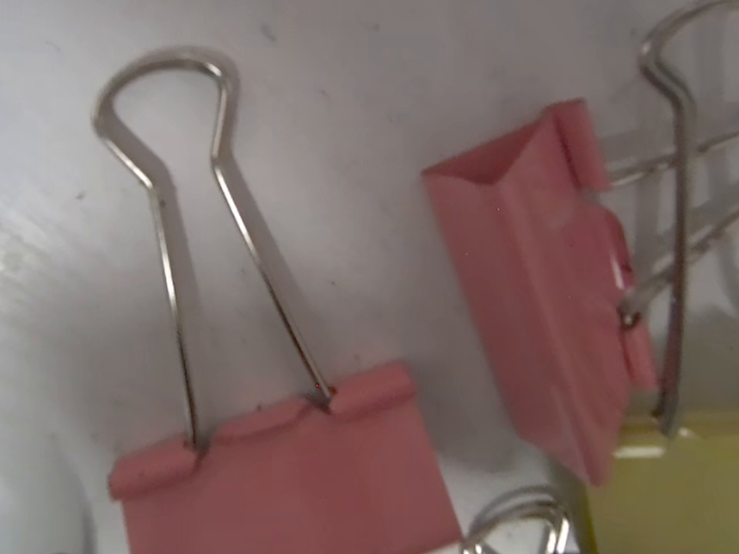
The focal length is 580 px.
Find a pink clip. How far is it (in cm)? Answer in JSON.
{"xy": [536, 245], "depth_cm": 8.1}
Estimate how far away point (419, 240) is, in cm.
9.6
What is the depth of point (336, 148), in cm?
8.9
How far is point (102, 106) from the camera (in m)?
0.082
